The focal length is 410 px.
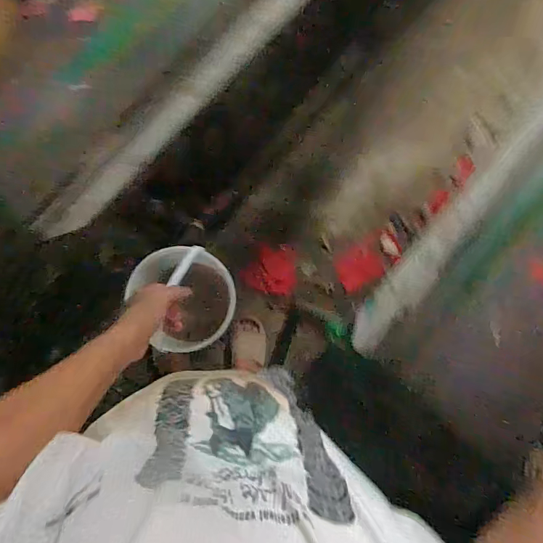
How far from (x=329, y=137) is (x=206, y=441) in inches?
60.89

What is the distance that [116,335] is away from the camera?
0.57 metres

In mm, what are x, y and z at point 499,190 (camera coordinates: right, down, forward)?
(390, -138, 699)

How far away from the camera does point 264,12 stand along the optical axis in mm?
607

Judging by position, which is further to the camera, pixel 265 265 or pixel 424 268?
pixel 265 265

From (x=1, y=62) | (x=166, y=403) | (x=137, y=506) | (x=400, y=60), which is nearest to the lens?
(x=137, y=506)

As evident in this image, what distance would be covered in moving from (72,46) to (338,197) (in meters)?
1.35

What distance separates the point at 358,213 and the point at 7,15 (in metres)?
1.50

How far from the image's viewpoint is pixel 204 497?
0.29 metres

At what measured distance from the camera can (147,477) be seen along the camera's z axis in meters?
0.30

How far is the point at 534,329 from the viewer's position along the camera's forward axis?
0.68 metres

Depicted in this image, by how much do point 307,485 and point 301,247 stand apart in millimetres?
1366

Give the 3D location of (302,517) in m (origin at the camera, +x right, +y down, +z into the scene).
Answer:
(0.022, 0.175, 0.290)

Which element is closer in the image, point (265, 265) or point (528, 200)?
point (528, 200)

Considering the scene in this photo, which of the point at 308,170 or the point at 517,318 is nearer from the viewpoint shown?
the point at 517,318

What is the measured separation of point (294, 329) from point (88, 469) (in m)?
1.33

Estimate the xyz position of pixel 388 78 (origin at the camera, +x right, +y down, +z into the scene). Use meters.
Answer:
(0.477, -0.792, 1.673)

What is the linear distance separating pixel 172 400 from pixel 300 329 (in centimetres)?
119.7

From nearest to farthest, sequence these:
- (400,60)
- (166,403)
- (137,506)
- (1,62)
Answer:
(137,506), (166,403), (1,62), (400,60)

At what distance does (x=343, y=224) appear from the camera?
182.0 cm

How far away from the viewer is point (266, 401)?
44.9 centimetres

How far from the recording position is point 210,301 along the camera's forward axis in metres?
0.80

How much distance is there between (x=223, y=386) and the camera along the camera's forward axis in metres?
0.46
